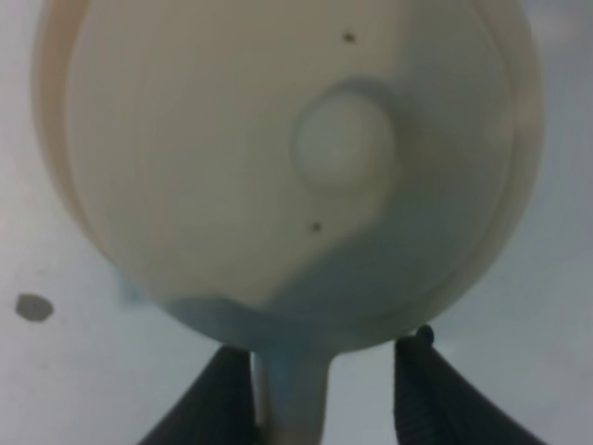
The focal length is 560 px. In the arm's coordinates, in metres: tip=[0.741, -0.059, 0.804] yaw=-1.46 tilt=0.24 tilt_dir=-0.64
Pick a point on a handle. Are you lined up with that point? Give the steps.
Handle: at (289, 380)
Going straight down, the gripper lands at: (310, 363)
Gap right in the image ≈ -0.007 m
Gap up in the image ≈ 0.003 m
Image right, in the arm's axes = (cos(yaw), sin(yaw)) = (cos(-1.46), sin(-1.46)) = (0.111, -0.994)
Image up, in the arm's axes = (-sin(yaw), cos(yaw)) = (0.994, 0.111)
Move = gap right × image right + gap up × image up = -0.007 × (0.111, -0.994) + 0.003 × (0.994, 0.111) = (0.002, 0.007) m
Target = tip + move = (0.741, -0.059) + (0.002, 0.007) = (0.743, -0.052) m
Length of the move = √(0.002² + 0.007²) = 0.007 m
Lined up (within 0.02 m)? 0.007 < 0.02, so yes
